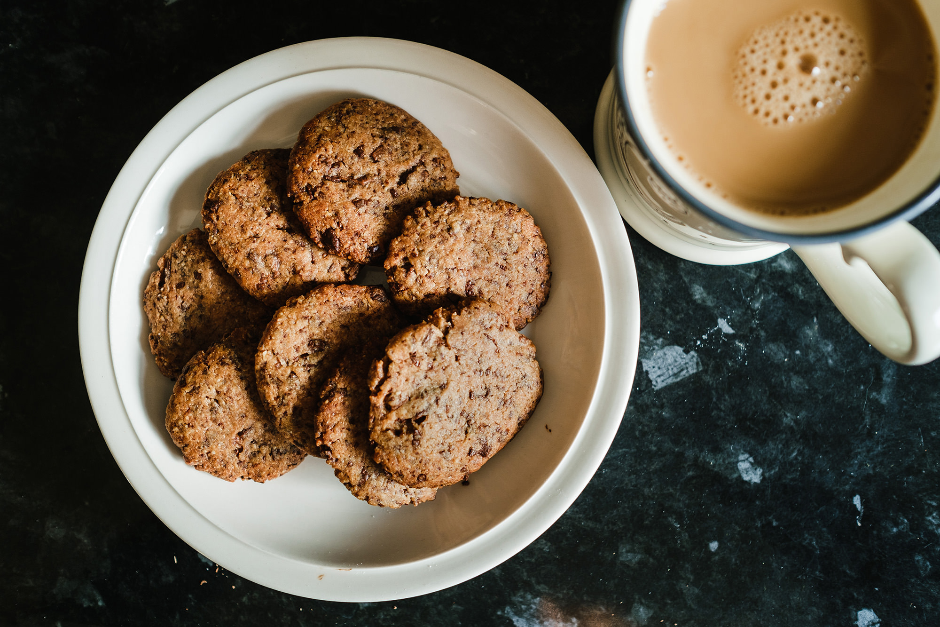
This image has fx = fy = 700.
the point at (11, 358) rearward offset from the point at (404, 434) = 6.7 cm
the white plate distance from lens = 24.9 cm
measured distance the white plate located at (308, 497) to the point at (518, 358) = 9.1 cm
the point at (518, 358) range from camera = 23.0 cm
